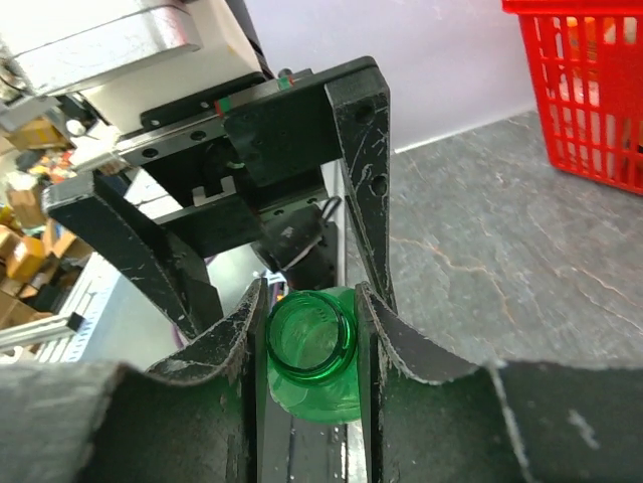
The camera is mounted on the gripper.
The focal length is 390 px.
> Which is at a greater distance from the camera, point (18, 185) or point (153, 90)?
Point (18, 185) is further.
> Between point (599, 172) and point (92, 223), what's closest to the camera?
Point (92, 223) is in front.
> Say whether point (614, 112) is located less than 0.5 meters from the camera that shot this. Answer yes or no.
yes
> Checking: how far is point (455, 358) from my camera right now? Answer in m. No need to be exact.
Its depth is about 0.08 meters.
